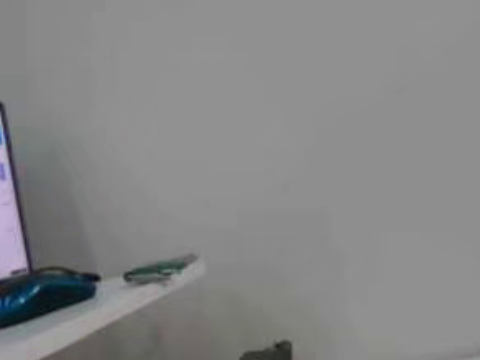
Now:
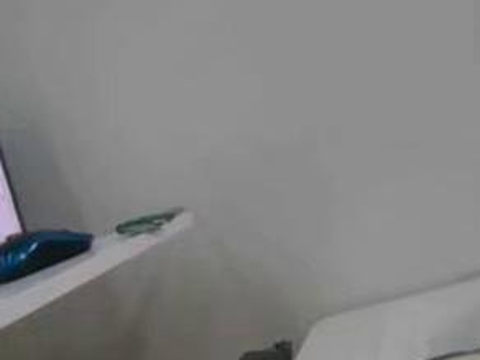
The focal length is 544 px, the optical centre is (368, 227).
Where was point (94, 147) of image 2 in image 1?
[111, 184]
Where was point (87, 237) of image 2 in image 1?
[93, 281]
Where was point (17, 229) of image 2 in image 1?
[23, 263]
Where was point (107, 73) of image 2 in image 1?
[132, 111]
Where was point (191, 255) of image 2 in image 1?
[200, 303]
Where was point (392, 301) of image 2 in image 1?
out of view
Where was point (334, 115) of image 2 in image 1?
[360, 170]
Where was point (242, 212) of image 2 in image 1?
[257, 263]
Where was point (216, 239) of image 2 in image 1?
[227, 288]
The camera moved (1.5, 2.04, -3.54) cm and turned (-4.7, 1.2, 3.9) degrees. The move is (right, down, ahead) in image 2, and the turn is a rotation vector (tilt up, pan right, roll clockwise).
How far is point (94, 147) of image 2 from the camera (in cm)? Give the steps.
Match in image 1: (111, 184)
Lens distortion: small
Without the rotation = (111, 184) rotated by (4.7, -1.2, -3.9) degrees = (91, 156)
Parallax in y = 156 - 147 = 9 px, too small to triangulate
Estimated depth: about 81.9 cm
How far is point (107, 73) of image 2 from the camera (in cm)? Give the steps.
Match in image 1: (132, 111)
Lens distortion: small
Without the rotation = (132, 111) rotated by (4.7, -1.2, -3.9) degrees = (104, 79)
Parallax in y = 79 - 73 = 6 px, too small to triangulate
Estimated depth: about 78.7 cm
